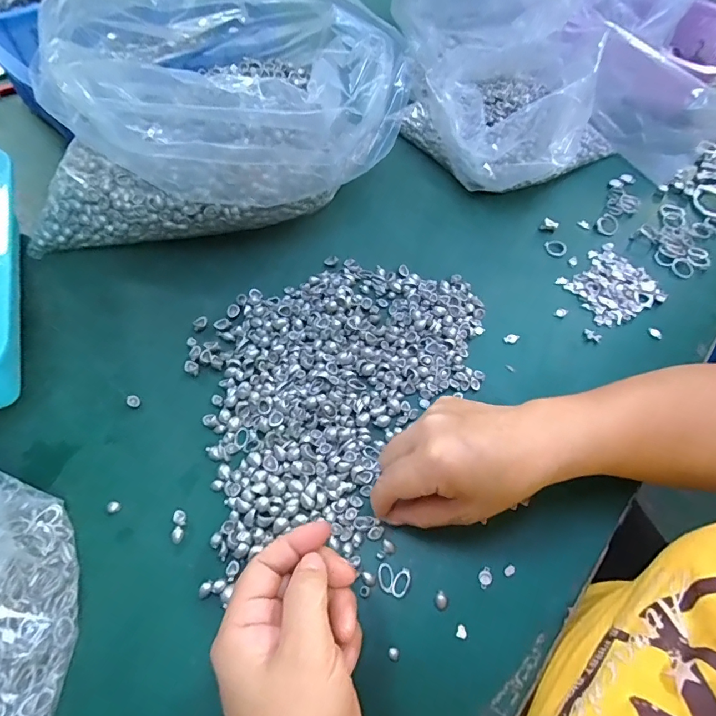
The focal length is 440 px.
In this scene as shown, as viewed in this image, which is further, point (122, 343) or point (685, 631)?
point (122, 343)

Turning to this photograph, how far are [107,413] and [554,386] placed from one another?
36.0 cm

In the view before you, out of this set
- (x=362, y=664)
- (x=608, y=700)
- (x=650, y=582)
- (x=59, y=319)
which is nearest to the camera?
(x=608, y=700)

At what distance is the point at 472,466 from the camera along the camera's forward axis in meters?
0.252

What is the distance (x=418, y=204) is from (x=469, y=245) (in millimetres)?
83

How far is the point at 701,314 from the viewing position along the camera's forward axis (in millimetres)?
403

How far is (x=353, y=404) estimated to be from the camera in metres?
0.355

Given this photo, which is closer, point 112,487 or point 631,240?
point 112,487

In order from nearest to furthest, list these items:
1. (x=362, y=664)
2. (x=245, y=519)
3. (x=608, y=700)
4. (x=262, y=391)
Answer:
(x=608, y=700), (x=362, y=664), (x=245, y=519), (x=262, y=391)

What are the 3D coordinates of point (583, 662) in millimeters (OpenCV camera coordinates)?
(116, 156, 227)

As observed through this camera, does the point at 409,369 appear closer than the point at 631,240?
Yes

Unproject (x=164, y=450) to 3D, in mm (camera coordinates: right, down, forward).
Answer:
(-143, 68, 341)

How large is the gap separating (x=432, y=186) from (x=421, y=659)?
45.7 centimetres

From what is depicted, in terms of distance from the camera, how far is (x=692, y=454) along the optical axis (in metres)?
0.272

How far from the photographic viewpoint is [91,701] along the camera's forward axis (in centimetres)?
26.6

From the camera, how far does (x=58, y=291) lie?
0.414m

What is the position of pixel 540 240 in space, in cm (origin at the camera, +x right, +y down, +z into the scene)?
(19.7, -12.8, 46.2)

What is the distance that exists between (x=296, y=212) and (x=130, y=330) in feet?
0.648

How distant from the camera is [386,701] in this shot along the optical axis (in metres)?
0.260

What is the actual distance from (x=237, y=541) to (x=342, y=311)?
20.2 cm

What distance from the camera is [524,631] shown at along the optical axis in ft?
0.916

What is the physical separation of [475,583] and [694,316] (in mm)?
325

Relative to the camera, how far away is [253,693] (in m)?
0.199
